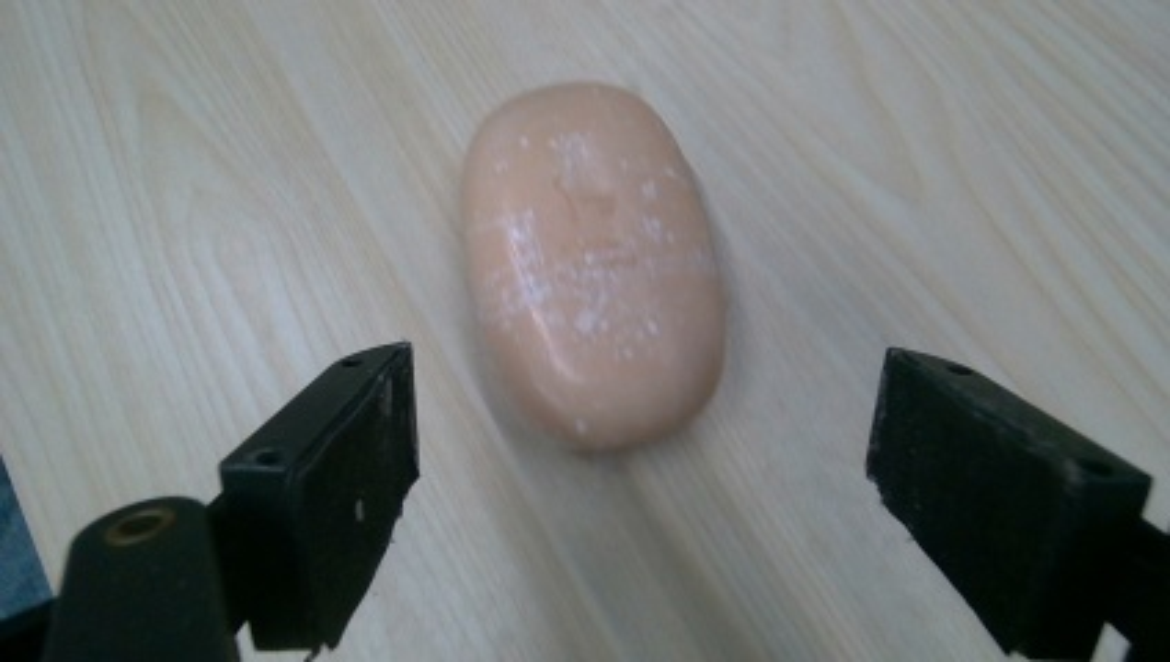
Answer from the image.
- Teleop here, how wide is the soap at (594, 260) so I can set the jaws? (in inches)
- Approx. 2.2 in.
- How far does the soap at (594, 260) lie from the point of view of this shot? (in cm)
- Approx. 13.3 cm.
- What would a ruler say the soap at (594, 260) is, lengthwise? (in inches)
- Approx. 3.5 in.
